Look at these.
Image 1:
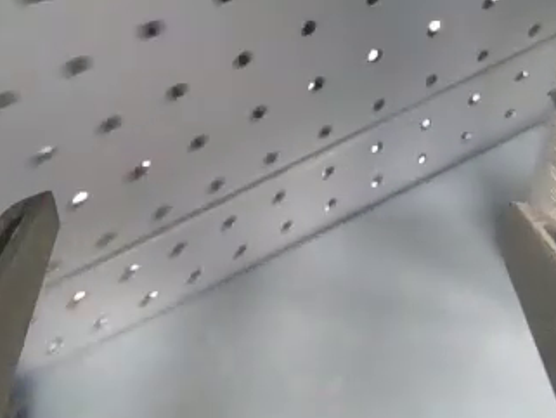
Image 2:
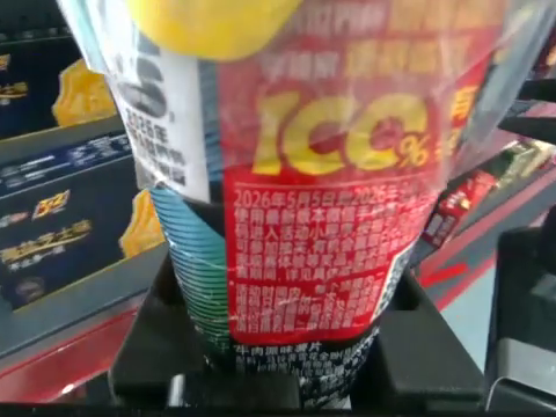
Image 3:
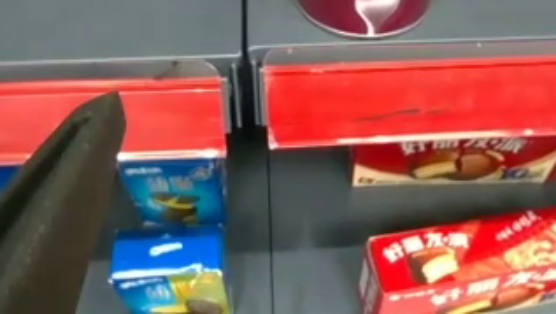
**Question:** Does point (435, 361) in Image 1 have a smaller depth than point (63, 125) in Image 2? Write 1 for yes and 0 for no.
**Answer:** 1

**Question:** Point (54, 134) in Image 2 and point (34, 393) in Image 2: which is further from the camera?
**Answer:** point (54, 134) in Image 2

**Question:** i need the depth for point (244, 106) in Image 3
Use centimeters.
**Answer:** 26.7 cm

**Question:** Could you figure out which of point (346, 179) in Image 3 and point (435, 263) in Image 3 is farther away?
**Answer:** point (346, 179) in Image 3

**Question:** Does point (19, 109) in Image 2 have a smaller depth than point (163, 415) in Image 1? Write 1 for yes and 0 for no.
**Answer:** 0

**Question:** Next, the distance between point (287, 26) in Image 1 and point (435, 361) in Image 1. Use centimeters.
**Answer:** 15.0 cm

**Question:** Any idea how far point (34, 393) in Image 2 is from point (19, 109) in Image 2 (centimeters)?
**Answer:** 28.2 cm

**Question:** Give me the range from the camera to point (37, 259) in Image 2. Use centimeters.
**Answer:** 23.1 cm

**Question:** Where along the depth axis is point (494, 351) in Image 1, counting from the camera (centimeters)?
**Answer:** 24.4 cm

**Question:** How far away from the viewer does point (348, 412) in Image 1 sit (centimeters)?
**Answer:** 23.7 cm

